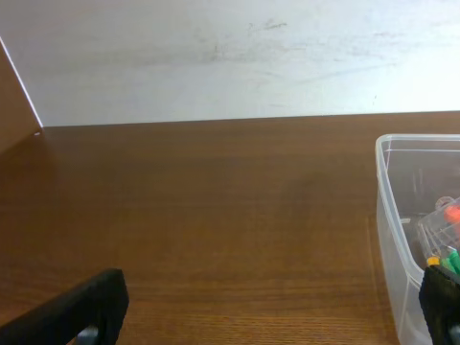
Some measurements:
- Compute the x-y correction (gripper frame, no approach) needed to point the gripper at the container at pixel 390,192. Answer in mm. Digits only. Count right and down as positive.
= 93, 51
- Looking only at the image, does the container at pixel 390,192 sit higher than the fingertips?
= yes
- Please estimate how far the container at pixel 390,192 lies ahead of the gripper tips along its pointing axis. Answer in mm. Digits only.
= 148
